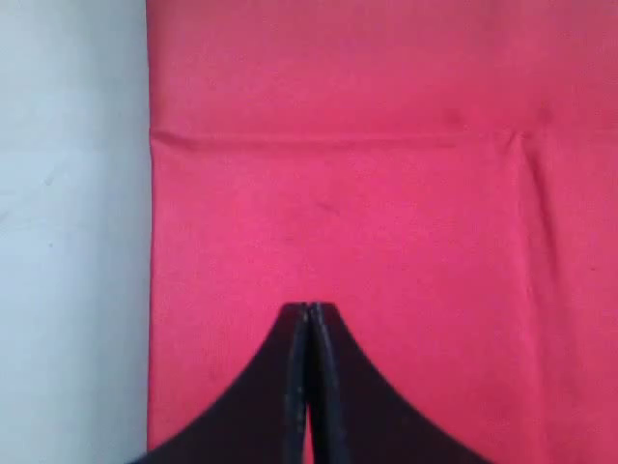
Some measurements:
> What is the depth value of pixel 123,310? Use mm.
I'd say 250 mm.
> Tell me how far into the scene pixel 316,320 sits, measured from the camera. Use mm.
The depth is 103 mm.
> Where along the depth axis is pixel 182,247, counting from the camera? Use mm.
Estimated at 254 mm.
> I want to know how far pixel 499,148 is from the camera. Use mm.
I'd estimate 285 mm.
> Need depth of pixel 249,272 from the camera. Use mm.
258 mm, roughly.
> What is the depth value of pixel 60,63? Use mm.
I'd say 268 mm.
